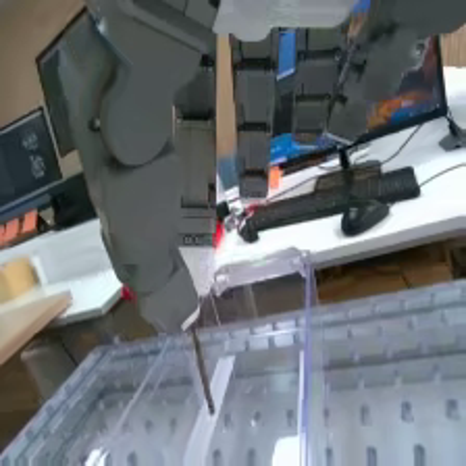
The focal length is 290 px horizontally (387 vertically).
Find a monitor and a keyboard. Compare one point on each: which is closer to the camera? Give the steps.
Monitor: pixel (28, 157), depth ≈ 139.1 cm
Keyboard: pixel (396, 186), depth ≈ 65.8 cm
Depths: 65.8 < 139.1
Closer: keyboard
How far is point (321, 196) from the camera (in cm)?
79.7
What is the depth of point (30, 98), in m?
2.837
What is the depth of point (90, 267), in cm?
105.9
